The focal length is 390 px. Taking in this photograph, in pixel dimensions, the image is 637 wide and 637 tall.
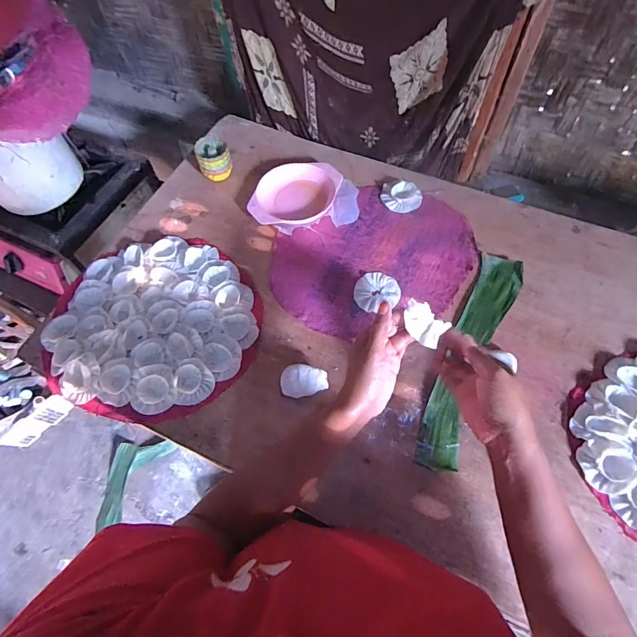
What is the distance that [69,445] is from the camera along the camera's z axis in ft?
4.935

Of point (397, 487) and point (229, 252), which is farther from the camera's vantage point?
point (229, 252)

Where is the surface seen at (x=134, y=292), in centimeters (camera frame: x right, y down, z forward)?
(-31.2, -4.4, 65.6)

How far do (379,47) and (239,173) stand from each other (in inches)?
13.42

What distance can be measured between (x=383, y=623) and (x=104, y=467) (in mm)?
1545

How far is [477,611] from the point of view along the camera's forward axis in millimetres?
318

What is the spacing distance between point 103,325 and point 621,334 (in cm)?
83.1

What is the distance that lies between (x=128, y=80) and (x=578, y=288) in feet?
4.294

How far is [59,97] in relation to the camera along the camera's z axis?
2.230 ft

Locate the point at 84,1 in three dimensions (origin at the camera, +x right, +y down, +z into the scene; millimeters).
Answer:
(-647, -875, 1068)

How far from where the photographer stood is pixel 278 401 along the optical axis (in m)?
0.587

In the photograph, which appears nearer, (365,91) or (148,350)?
(148,350)

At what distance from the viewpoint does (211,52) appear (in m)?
0.980

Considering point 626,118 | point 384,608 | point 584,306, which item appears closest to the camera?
point 384,608

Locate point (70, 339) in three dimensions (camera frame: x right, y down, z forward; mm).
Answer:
(-394, 34, 616)

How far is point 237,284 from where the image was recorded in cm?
66.7

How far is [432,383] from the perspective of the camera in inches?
22.84

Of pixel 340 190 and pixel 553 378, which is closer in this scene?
pixel 553 378

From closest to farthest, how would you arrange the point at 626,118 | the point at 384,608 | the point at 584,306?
1. the point at 384,608
2. the point at 584,306
3. the point at 626,118

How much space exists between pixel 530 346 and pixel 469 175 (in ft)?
1.383

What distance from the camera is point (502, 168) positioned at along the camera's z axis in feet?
2.878

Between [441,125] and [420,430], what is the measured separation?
0.527m

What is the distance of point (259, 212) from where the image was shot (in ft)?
2.361
